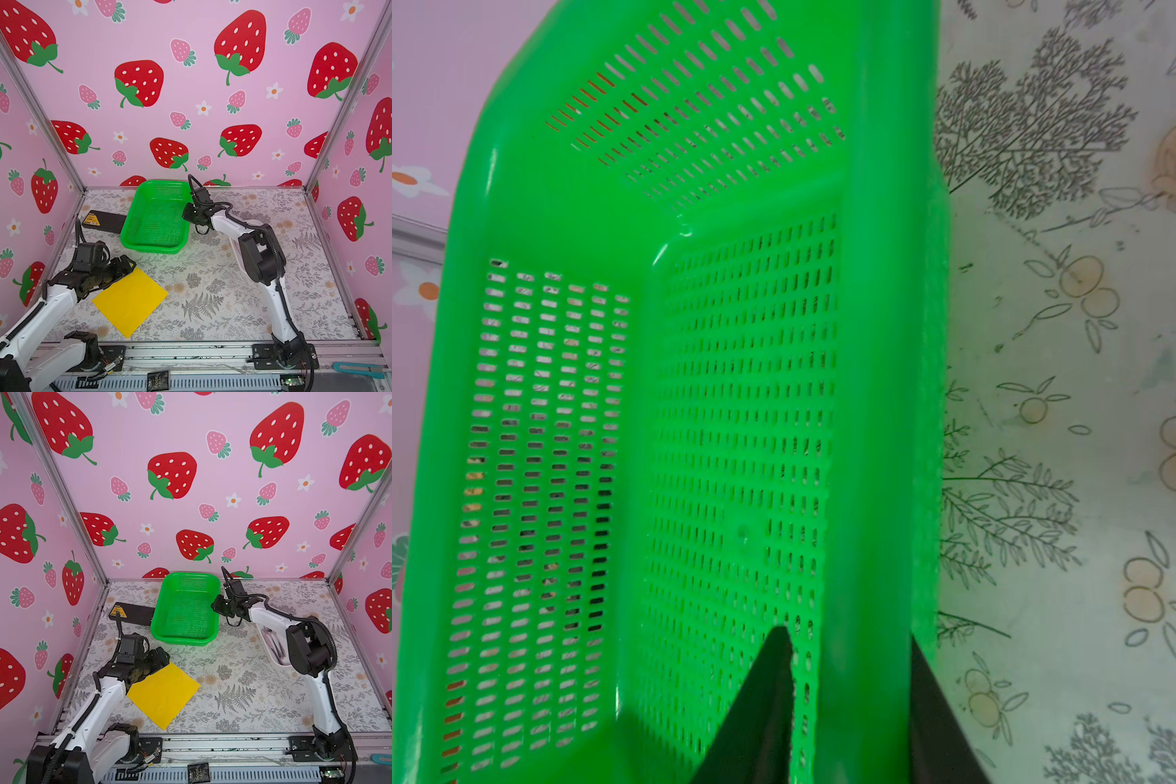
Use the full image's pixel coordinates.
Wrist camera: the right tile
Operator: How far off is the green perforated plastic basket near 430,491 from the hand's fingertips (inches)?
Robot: Roughly 7.4 in
